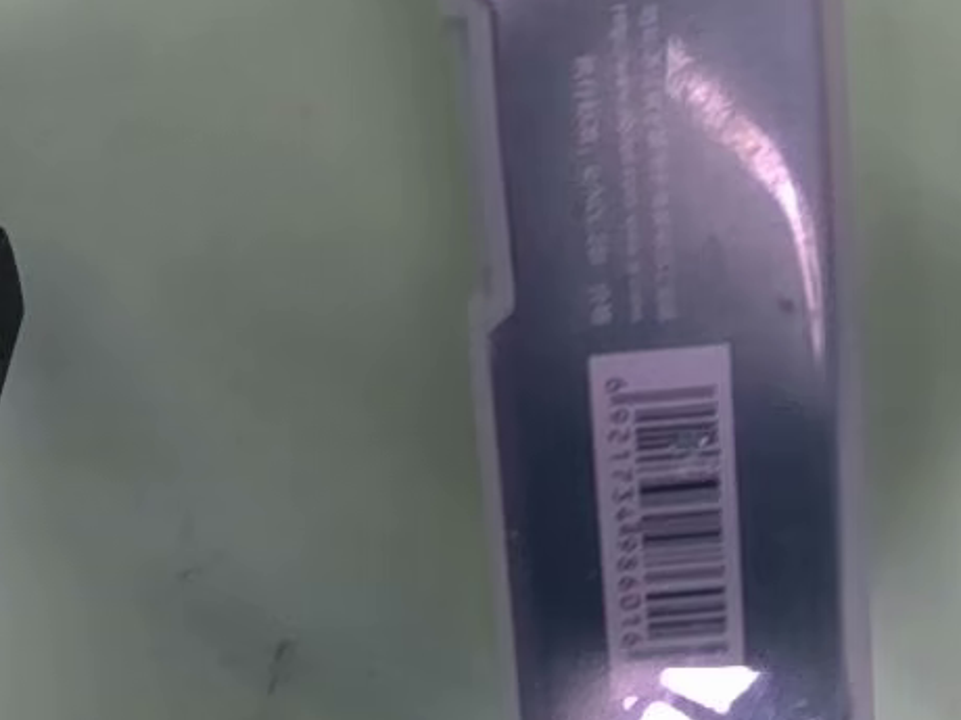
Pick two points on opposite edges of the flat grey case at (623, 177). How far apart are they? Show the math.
Actual span ≈ 3.2 cm
Edge pixels: (481, 186), (834, 165)
Apparent span = sqrt((834 - 481)^2 + (186 - 165)^2) = 354 px
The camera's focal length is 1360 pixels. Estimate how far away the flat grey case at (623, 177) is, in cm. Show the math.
Distance from the camera = focal length * actual span / apparent span = 1360 * 3.2 / 354 = 12.3 cm
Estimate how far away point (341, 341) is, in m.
0.140
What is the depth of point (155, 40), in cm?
13.6
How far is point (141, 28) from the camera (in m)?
0.136
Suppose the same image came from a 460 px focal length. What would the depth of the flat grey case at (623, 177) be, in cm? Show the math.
Distance from the camera = focal length * actual span / apparent span = 460 * 3.2 / 354 = 4.2 cm
